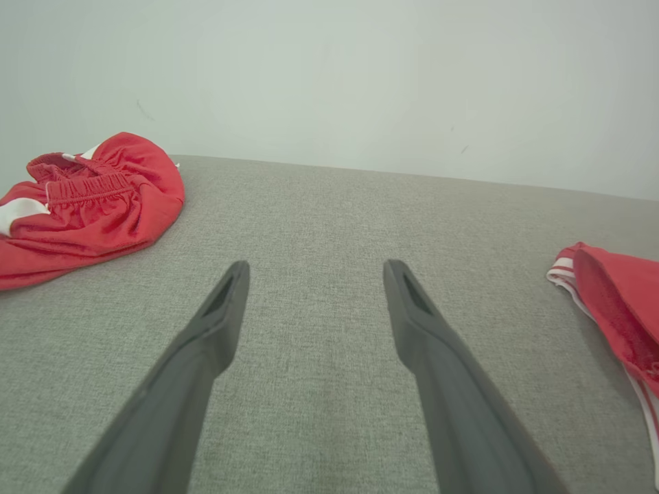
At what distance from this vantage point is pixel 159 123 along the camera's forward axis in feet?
1.965

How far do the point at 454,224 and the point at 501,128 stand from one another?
38.7 cm

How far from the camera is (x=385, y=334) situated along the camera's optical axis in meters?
0.218

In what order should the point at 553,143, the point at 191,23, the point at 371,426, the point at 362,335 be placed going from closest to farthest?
the point at 371,426 → the point at 362,335 → the point at 191,23 → the point at 553,143

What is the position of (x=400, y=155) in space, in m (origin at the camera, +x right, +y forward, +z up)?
(0.132, 0.642, 0.173)

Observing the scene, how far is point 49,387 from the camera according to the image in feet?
0.562

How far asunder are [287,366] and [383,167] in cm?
52.5

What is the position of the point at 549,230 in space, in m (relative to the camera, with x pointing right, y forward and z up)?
(0.226, 0.351, 0.017)

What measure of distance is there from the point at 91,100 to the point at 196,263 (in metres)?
0.531

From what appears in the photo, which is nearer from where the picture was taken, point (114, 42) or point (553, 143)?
point (114, 42)

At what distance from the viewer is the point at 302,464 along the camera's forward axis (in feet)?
0.518

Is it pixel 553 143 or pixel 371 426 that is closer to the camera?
pixel 371 426

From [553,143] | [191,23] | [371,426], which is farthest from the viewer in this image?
[553,143]

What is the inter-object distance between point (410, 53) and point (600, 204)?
0.358 metres

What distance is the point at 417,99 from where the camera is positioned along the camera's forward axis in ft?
1.940

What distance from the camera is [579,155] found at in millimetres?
646

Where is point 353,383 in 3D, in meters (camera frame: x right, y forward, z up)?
(0.014, 0.191, -0.079)

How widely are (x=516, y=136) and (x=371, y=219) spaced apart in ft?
1.497

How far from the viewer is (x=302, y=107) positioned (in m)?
0.593

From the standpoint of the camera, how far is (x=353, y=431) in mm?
171

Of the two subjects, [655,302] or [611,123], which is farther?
[611,123]

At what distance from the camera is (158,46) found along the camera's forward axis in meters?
0.537

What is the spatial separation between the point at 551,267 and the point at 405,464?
0.729ft
